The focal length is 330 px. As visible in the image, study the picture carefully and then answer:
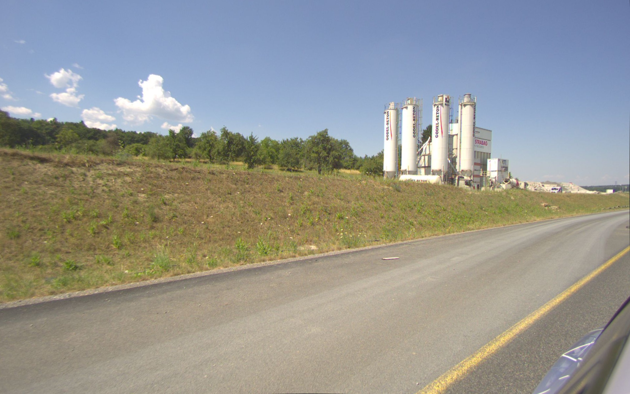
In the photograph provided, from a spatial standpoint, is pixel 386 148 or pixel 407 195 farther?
pixel 386 148

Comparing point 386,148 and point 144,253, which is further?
point 386,148

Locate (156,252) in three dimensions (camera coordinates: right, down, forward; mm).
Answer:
(-4050, 1505, 8568)

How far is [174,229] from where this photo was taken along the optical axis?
9.91 metres

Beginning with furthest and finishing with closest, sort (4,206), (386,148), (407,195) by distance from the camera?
(386,148)
(407,195)
(4,206)

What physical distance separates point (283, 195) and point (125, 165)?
616 centimetres

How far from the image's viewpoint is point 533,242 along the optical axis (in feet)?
34.9

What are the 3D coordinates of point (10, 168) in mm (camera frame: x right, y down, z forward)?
(-8545, -664, 9251)

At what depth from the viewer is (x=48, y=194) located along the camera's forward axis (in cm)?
915

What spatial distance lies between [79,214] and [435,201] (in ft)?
63.3

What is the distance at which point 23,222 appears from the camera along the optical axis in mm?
7991

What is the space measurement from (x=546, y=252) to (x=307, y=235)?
722cm

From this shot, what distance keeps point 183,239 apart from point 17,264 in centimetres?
364

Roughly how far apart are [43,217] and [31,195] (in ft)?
3.31

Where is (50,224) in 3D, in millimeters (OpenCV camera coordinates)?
(-6639, 763, 8307)

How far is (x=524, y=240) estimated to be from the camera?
11285 mm

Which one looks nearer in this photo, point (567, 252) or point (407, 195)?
point (567, 252)

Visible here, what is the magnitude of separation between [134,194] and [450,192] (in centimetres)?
2153

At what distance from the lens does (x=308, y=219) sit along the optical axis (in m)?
13.3

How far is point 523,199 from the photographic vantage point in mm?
33474

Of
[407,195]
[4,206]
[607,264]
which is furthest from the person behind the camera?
[407,195]

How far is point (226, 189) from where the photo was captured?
12.9m

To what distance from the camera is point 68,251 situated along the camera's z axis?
7.81 metres
